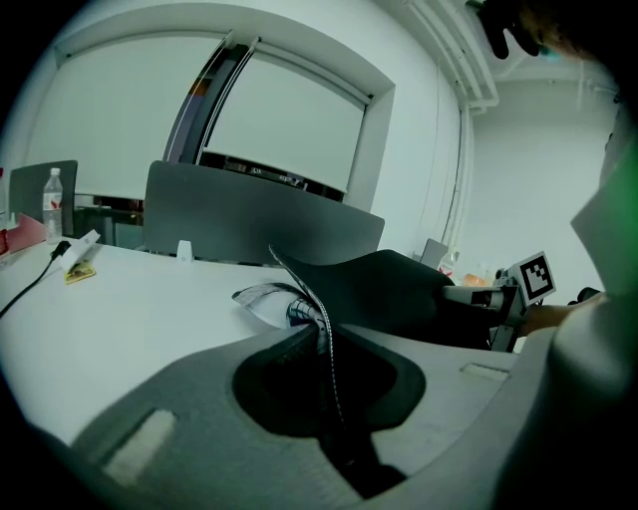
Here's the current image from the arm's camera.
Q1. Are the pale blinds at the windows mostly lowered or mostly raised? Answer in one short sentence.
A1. The blinds are mostly lowered.

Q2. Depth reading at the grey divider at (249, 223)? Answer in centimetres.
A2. approx. 37.6 centimetres

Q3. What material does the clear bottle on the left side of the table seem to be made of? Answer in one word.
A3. Plastic

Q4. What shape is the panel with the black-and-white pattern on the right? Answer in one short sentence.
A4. The patterned panel is square.

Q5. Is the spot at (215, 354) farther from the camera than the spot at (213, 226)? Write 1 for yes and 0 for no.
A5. 0

